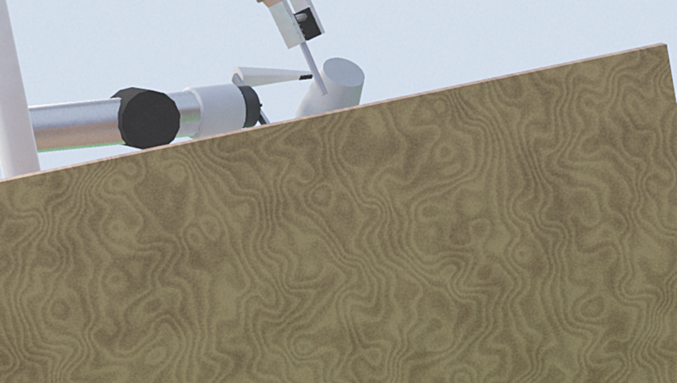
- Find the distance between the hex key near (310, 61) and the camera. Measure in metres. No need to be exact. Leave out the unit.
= 2.6
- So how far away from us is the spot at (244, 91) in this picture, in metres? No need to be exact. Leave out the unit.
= 3.3
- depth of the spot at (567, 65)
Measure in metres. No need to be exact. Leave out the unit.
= 2.6
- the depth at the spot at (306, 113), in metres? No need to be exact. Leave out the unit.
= 3.4
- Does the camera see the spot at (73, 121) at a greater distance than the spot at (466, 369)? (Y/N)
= Y
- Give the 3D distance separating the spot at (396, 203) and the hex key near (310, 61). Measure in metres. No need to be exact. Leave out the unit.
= 0.2
